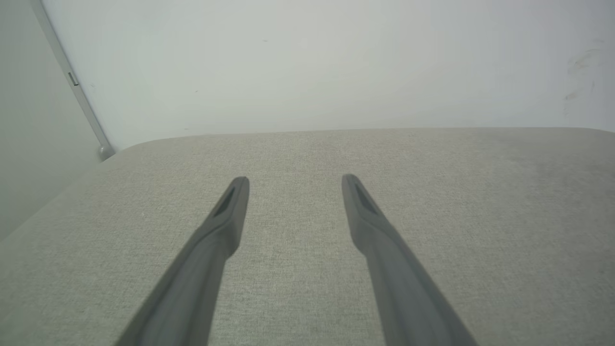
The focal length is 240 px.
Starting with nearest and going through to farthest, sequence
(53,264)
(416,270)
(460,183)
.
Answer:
(416,270)
(53,264)
(460,183)

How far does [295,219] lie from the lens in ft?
0.862

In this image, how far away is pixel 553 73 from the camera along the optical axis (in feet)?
1.953

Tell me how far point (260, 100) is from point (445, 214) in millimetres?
548

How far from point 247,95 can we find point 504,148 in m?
0.592

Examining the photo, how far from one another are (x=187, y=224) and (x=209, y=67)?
49.9cm

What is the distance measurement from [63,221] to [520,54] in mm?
979

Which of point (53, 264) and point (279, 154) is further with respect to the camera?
point (279, 154)

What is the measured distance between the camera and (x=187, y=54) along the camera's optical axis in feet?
1.977

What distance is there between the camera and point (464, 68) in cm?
60.1

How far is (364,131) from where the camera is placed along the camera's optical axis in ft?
1.534

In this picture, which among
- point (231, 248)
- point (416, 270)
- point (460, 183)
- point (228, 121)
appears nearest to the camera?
point (416, 270)

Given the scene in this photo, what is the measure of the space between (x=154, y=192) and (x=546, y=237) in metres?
0.463

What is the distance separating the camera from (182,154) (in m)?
0.419

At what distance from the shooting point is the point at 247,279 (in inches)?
8.18

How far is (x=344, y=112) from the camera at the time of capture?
2.201 feet

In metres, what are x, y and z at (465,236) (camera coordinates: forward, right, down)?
(0.235, 0.162, 0.073)

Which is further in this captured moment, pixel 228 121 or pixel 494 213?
pixel 228 121

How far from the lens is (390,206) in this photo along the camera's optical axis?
0.896 feet

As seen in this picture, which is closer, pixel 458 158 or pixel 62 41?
pixel 458 158

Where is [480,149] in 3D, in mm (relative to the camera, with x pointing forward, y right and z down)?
(378, 286, -25)

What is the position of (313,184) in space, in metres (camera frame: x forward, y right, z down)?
(0.314, 0.009, 0.026)

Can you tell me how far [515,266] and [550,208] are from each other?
0.380 feet
